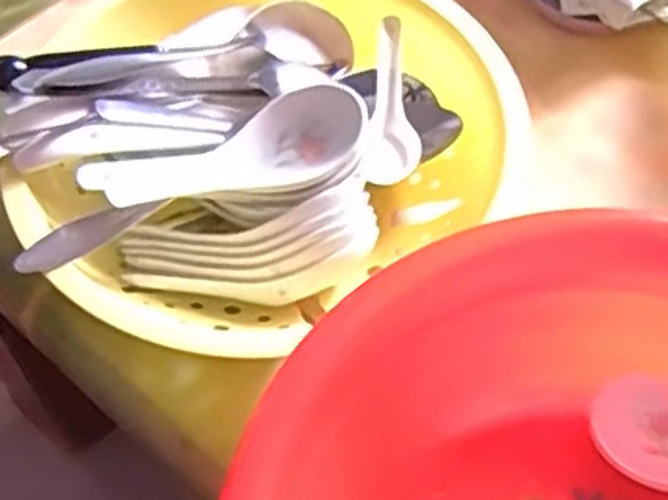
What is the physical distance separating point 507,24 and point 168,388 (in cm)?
31.7

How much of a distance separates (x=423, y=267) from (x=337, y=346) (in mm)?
49

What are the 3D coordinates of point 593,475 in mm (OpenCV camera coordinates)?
(118, 104, 433)

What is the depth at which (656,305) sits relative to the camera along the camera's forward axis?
1.354 ft

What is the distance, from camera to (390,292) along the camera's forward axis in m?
0.38

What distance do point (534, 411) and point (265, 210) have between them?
163 mm

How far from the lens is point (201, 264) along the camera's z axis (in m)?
0.47

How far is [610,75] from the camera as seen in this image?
22.27 inches

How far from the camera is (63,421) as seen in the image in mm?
942

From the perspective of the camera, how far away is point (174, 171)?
17.81 inches

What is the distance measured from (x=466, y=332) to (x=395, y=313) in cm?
4.4

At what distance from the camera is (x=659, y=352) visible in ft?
1.38

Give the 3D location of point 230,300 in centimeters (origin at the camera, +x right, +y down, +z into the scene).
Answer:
(-5.3, 2.6, 47.5)

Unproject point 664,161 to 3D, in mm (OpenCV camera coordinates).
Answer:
(185, -49, 538)

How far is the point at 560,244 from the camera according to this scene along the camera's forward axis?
397 millimetres

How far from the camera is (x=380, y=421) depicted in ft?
1.32

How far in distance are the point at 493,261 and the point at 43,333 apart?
246 mm
